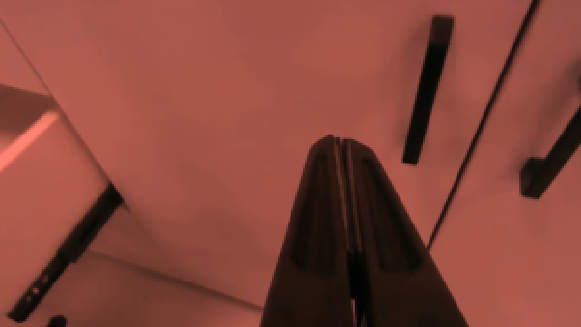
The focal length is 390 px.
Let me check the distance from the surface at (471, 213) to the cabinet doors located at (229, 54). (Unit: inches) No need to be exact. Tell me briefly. Looks like 9 inches.
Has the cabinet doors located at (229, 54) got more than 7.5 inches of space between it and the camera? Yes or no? yes
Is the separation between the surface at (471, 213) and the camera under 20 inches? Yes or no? yes
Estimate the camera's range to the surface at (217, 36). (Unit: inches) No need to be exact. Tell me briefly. I'd estimate 11 inches.
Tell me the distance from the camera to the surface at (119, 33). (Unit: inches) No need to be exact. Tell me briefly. About 12 inches from the camera.
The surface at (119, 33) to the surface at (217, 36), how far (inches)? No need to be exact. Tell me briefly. ~4 inches
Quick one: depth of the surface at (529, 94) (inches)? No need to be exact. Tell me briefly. Estimated at 8 inches.
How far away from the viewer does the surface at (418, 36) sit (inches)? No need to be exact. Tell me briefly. Around 9 inches.
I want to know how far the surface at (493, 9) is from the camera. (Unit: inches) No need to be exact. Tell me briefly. 8 inches, roughly.
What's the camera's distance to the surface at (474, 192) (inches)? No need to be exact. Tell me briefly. The depth is 11 inches.
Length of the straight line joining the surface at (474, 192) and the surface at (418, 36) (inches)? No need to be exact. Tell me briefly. Looks like 5 inches.
